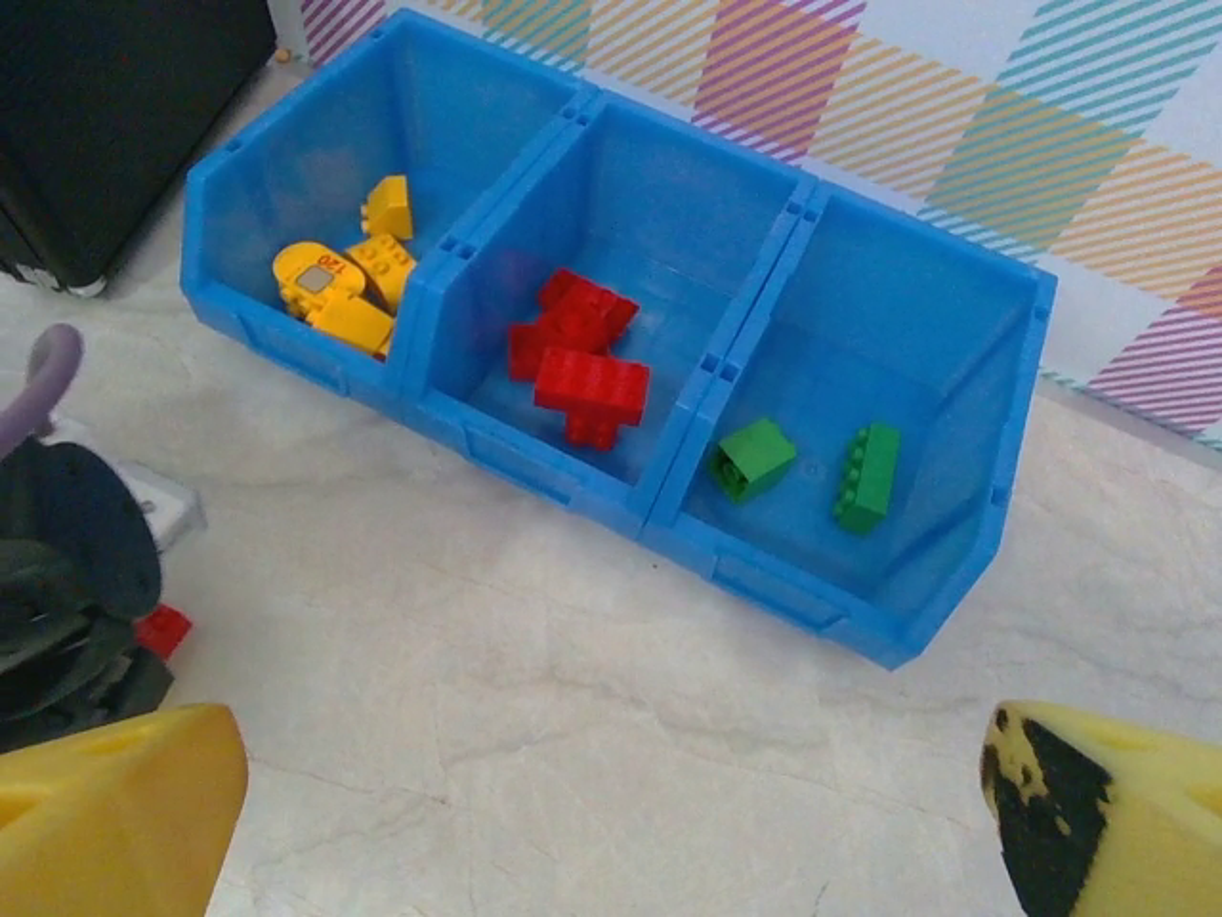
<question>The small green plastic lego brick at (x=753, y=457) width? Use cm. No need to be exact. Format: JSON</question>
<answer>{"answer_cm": 5}</answer>
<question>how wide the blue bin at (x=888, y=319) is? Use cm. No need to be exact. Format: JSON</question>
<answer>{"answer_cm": 15}</answer>
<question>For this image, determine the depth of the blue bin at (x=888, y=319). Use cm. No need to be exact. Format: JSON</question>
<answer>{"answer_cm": 50}</answer>
